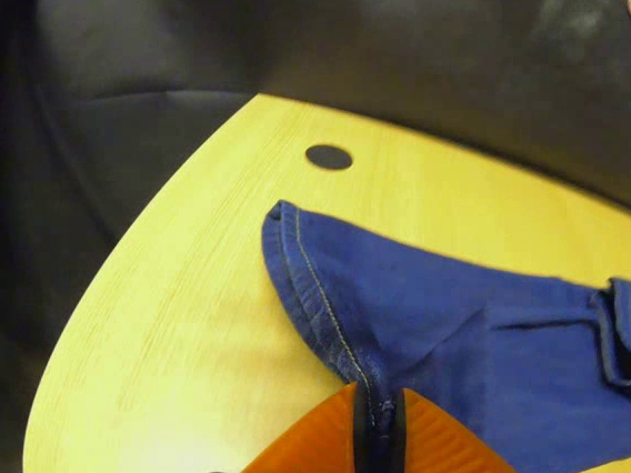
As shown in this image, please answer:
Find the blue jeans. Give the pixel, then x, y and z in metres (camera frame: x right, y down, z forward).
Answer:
(500, 343), at (0.128, 0.087, 0.215)

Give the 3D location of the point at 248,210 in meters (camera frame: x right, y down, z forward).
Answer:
(-0.059, -0.026, 0.307)

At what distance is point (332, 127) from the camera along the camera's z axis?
1.441ft

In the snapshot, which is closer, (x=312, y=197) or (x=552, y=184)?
(x=312, y=197)

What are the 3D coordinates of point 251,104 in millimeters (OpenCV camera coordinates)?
(-92, -198, 445)

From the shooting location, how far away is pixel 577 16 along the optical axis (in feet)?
0.824

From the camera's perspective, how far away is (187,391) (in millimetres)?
181

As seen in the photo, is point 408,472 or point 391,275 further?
point 391,275

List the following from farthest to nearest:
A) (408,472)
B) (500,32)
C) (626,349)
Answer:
(500,32) → (626,349) → (408,472)

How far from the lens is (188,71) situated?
1.420ft

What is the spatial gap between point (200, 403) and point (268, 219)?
0.521 ft

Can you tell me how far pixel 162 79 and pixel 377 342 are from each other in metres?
0.486

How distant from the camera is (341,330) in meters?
0.199

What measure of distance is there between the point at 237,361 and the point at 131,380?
7.0 cm

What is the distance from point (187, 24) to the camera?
1.229ft

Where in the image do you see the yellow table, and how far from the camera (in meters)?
(178, 343), 0.204 meters

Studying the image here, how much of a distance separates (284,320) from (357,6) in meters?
0.385

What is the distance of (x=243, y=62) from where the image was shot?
421 millimetres

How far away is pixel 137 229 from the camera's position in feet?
0.883
